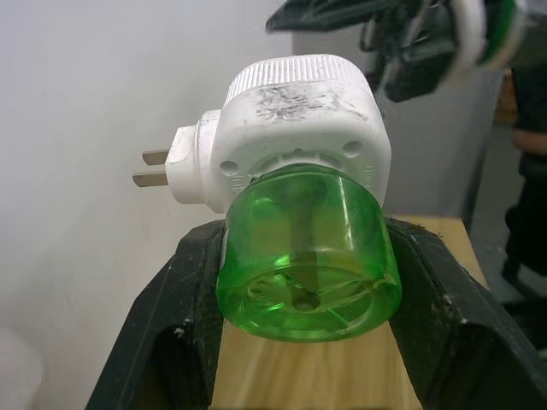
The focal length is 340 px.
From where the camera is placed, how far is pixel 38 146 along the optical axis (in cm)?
19.5

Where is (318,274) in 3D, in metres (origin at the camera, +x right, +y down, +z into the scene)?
(0.009, 0.014, 0.069)

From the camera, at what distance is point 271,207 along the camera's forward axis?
0.075m

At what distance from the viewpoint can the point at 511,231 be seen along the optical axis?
85.9 centimetres

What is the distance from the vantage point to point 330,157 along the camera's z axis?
90 mm

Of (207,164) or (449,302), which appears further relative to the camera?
(207,164)

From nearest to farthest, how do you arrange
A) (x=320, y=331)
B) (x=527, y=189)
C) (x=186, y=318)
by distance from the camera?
(x=186, y=318) < (x=320, y=331) < (x=527, y=189)

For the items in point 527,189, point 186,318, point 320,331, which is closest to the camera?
point 186,318

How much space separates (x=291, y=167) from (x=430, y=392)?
56 mm

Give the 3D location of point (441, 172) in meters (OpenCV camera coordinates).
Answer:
(0.417, -0.078, 0.832)

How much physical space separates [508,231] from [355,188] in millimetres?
1119

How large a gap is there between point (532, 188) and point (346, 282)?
0.942 meters

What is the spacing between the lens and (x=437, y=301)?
0.204ft

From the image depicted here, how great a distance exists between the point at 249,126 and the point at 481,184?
3.298ft

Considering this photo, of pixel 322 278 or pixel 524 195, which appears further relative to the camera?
pixel 524 195

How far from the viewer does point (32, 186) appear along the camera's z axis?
0.193 metres

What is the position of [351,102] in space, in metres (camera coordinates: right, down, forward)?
(0.020, -0.026, 0.087)

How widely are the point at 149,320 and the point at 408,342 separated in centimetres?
5.4

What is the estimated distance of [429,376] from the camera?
2.59 inches

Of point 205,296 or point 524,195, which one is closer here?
point 205,296

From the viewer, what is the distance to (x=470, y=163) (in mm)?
831

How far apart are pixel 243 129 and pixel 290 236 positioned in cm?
3.2

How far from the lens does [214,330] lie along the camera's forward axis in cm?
7.2
